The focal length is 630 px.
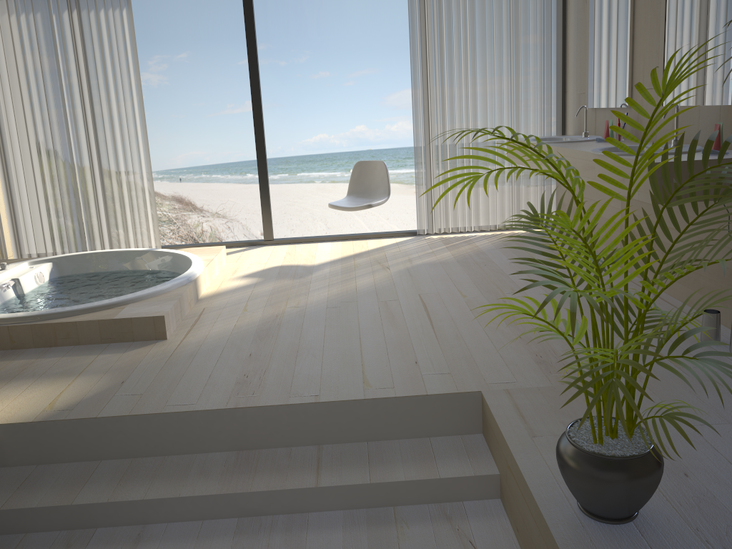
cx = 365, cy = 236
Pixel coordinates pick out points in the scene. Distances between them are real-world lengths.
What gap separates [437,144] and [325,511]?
3423 millimetres

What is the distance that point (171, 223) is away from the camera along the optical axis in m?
14.8

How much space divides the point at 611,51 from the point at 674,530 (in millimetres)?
3349

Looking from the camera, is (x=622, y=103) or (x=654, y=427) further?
(x=622, y=103)

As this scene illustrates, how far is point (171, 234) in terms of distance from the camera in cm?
1480

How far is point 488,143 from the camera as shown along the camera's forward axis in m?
5.09

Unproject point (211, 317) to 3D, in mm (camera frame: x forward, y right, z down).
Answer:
(3441, -838, 438)

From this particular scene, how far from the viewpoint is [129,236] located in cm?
509

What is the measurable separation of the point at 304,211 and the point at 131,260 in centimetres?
1102

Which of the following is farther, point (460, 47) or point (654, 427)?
point (460, 47)

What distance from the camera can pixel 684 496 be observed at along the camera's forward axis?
168 cm

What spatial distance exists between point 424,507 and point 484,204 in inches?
132

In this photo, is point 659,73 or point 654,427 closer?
point 654,427

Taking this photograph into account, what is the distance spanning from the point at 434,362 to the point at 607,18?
2805 mm

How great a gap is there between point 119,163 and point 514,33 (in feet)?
10.7

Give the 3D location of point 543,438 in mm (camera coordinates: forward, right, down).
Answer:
(2012, 565, 642)

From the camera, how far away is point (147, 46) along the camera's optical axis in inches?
550

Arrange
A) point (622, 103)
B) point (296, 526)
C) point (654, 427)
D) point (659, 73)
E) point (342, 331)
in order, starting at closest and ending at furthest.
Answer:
1. point (654, 427)
2. point (296, 526)
3. point (342, 331)
4. point (659, 73)
5. point (622, 103)

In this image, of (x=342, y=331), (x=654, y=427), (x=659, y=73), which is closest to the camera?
(x=654, y=427)

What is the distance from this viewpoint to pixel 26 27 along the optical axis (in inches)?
189

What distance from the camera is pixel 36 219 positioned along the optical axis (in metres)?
5.06

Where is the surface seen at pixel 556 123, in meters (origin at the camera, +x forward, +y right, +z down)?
(5.06, 1.52, -0.91)

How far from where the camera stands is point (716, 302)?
1419 millimetres
